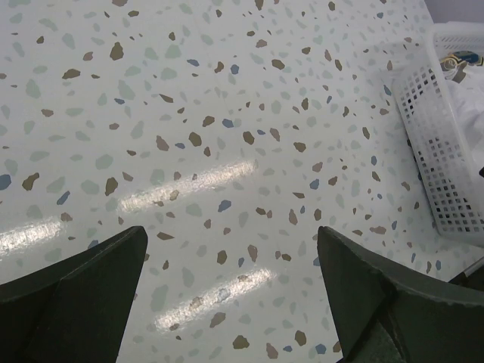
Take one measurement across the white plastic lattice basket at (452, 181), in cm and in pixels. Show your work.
Actual size ≈ 30.6 cm
Edges: (438, 24), (438, 229)
Size in pixels = 229 - 24 = 205 px
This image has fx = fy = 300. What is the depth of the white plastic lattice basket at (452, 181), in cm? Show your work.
Distance = focal length * actual size / size in pixels = 300 * 30.6 / 205 = 44.8 cm
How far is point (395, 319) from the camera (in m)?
0.073
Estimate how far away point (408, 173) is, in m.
0.481
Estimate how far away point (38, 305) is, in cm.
7.0
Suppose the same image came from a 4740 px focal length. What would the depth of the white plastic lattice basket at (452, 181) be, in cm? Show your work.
Distance = focal length * actual size / size in pixels = 4740 * 30.6 / 205 = 707.5 cm
